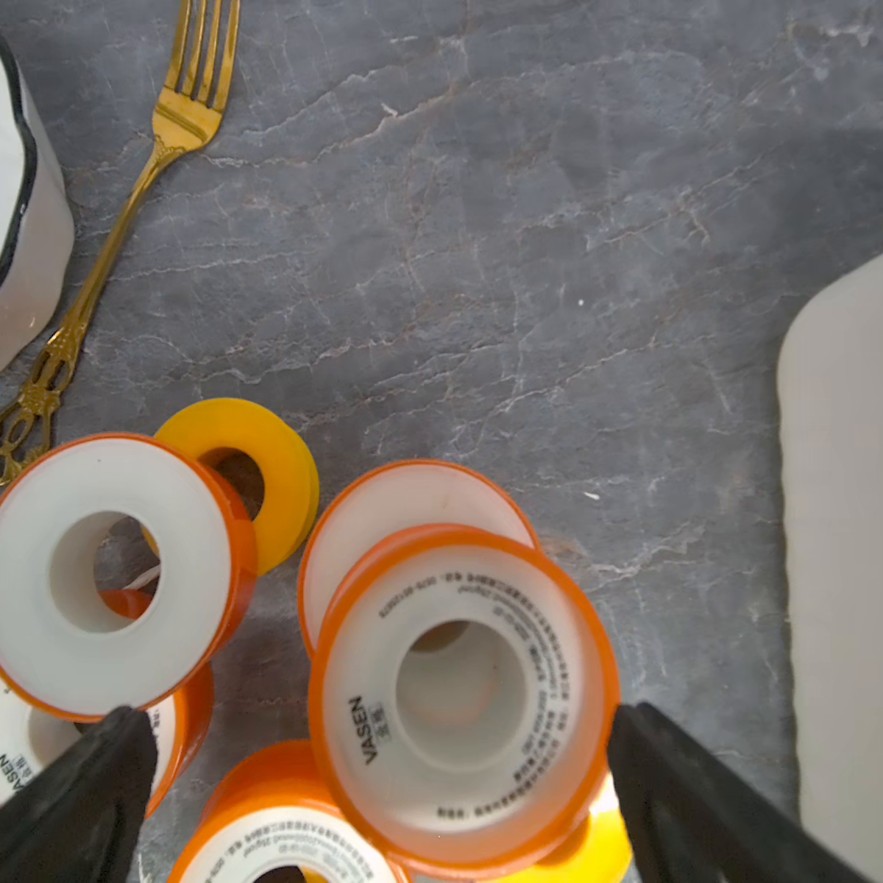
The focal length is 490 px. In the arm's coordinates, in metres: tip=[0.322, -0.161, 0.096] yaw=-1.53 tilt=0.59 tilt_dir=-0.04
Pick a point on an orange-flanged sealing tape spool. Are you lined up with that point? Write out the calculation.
Orange-flanged sealing tape spool: at (82, 660)
Spot straight below the gripper: (375, 688)
Gap right in the image ~ -0.076 m
Gap up in the image ~ 0.001 m
Image right, in the arm's axes = (cos(yaw), sin(yaw)) = (cos(-1.53), sin(-1.53)) = (0.041, -0.999)
Image up, in the arm's axes = (-sin(yaw), cos(yaw)) = (0.999, 0.041)
Move = gap right * image right + gap up * image up = -0.076 * (0.041, -0.999) + 0.001 * (0.999, 0.041) = (-0.002, 0.076) m
Goal = tip + move = (0.322, -0.161) + (-0.002, 0.076) = (0.320, -0.085) m
Length of the move = sqrt((-0.002)**2 + 0.076**2) = 0.076 m
Lined up (within 0.02 m)? 0.076 >= 0.02, so no
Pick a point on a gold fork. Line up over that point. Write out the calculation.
Gold fork: at (190, 108)
Spot straight below the gripper: (375, 688)
Gap right in the image ~ -0.070 m
Gap up in the image ~ 0.188 m
Image right, in the arm's axes = (cos(yaw), sin(yaw)) = (cos(-1.53), sin(-1.53)) = (0.041, -0.999)
Image up, in the arm's axes = (-sin(yaw), cos(yaw)) = (0.999, 0.041)
Move = gap right * image right + gap up * image up = -0.070 * (0.041, -0.999) + 0.188 * (0.999, 0.041) = (0.185, 0.078) m
Goal = tip + move = (0.322, -0.161) + (0.185, 0.078) = (0.507, -0.083) m
Length of the move = sqrt(0.185**2 + 0.078**2) = 0.201 m
Lined up already (within 0.02 m)? 0.201 >= 0.02, so no
